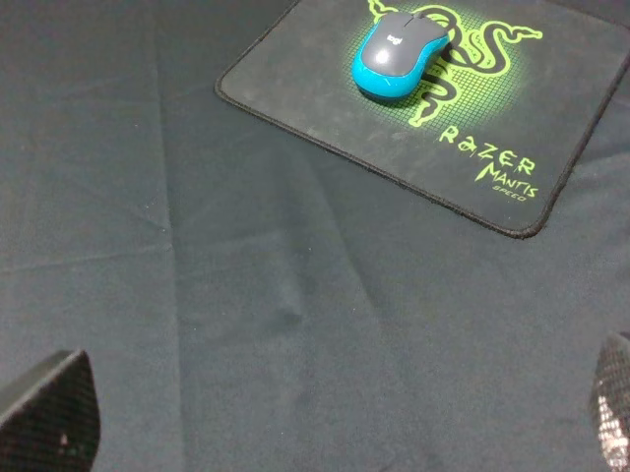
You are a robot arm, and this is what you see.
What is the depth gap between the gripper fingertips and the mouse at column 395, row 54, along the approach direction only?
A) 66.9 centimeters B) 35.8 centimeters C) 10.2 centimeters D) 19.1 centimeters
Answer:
B
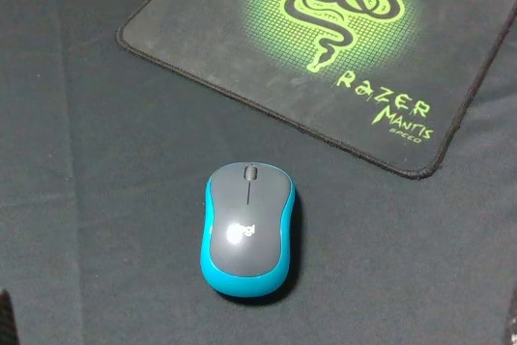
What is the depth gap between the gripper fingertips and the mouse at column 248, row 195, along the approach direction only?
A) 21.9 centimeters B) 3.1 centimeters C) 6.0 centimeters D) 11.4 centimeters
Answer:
A
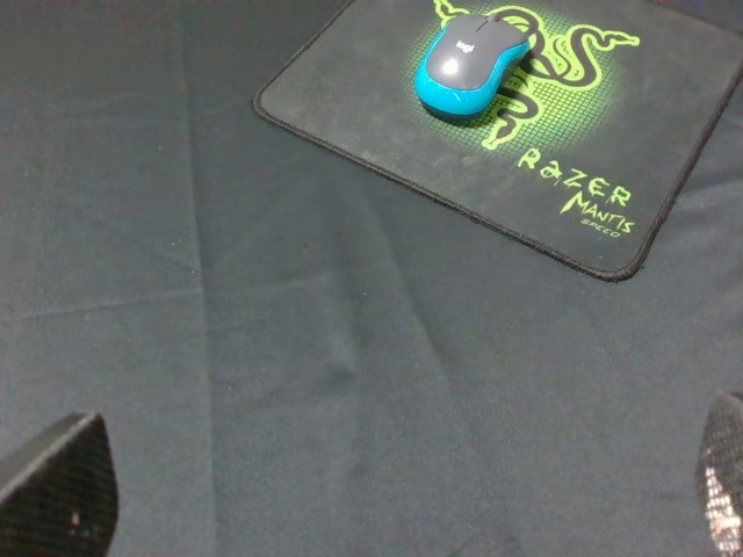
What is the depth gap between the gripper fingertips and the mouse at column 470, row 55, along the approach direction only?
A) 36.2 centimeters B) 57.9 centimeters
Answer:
A
